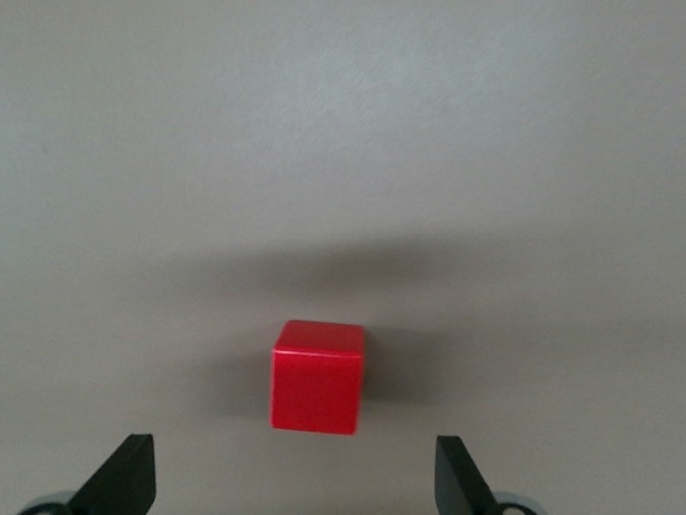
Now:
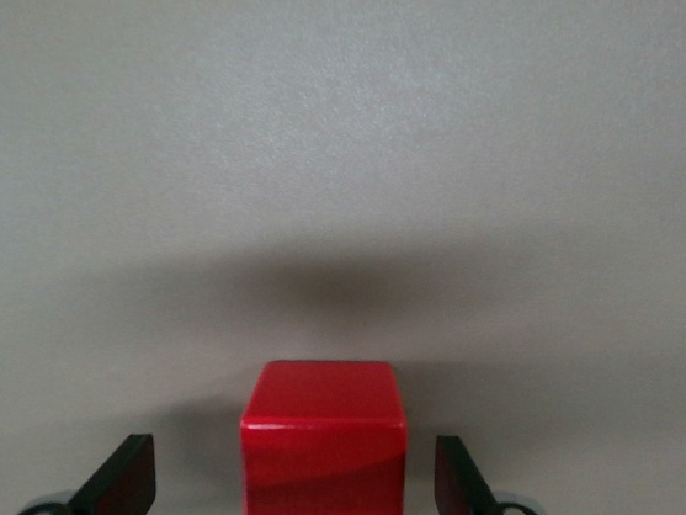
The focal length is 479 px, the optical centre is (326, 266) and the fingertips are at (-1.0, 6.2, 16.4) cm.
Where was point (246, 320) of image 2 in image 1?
[269, 296]
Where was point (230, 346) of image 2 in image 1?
[257, 312]
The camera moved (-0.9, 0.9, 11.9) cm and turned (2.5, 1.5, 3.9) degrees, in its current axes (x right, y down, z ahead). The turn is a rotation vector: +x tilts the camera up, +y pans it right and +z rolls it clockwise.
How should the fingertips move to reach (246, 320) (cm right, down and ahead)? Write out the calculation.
In image 1: (269, 296)
Lens distortion: small, but the parallax is too slight for a reliable depth
Depth ≈ 17.8 cm
Right of the camera = (x − centre x) × depth / focal length = (246 − 326) × 17.8 / 479 = -3.0 cm
Down from the camera = (y − centre y) × depth / focal length = (320 − 266) × 17.8 / 479 = 2.0 cm
Offset = (right, down, depth) − fingertips = (-3.0, 2.0, 17.8) − (-1.0, 6.2, 16.4) = (-2.0, -4.2, 1.4) cm
Between the fingers? no
